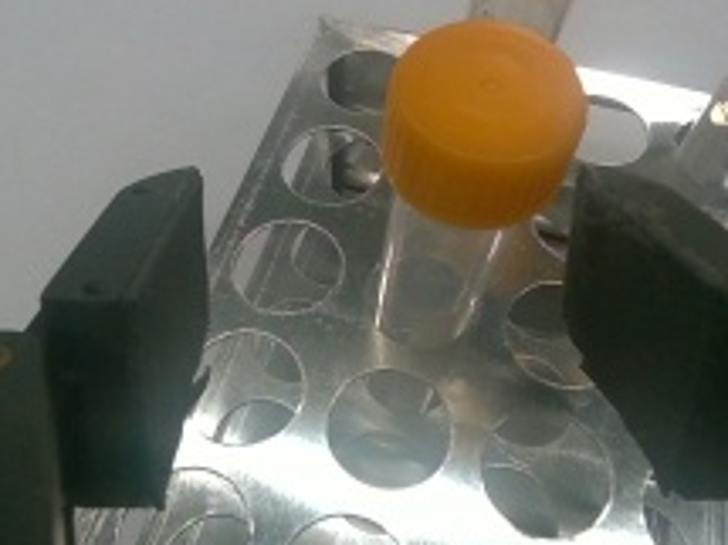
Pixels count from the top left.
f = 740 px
Pixel x=658, y=52 is at a depth of 261 mm.
Pixel x=69, y=1 sits 268 mm from the camera.
Of the two, pixel x=387, y=289 and pixel x=462, y=8, the one nearest the camera is pixel x=387, y=289.
